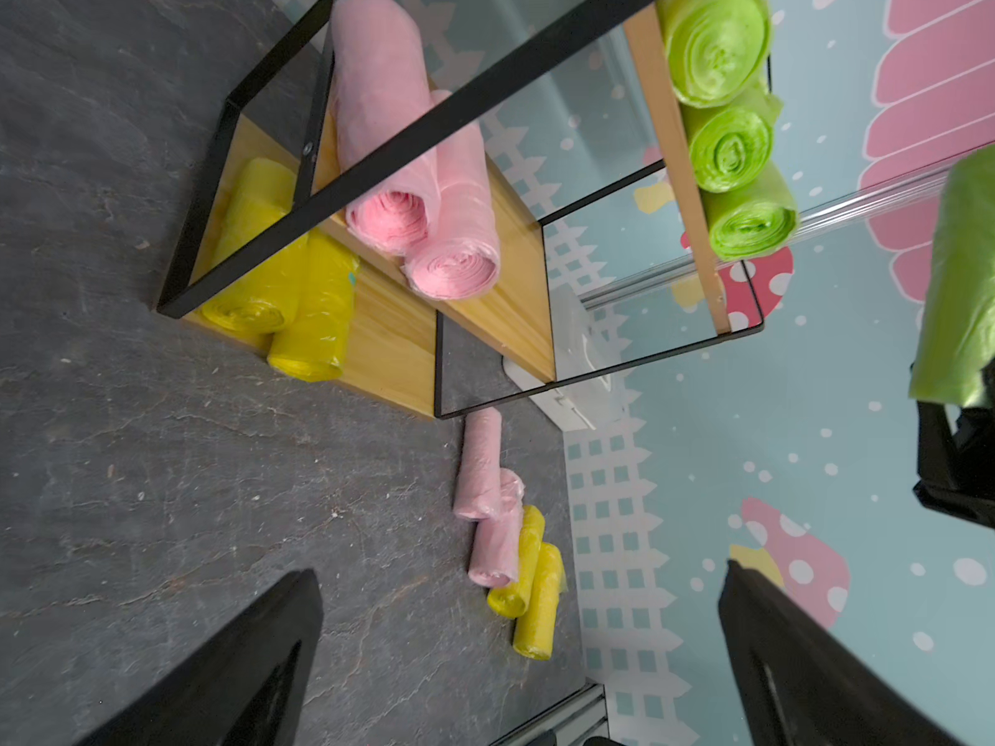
Tap the lime green plastic roll @ x=992, y=297 on its side farthest from the pink roll @ x=382, y=89. Does it scoot right or left as the camera sees it? Answer: left
Would a robot be mistaken if it reported that the pink roll @ x=382, y=89 appears right of the lime green plastic roll @ x=992, y=297 in the camera image? Answer: yes
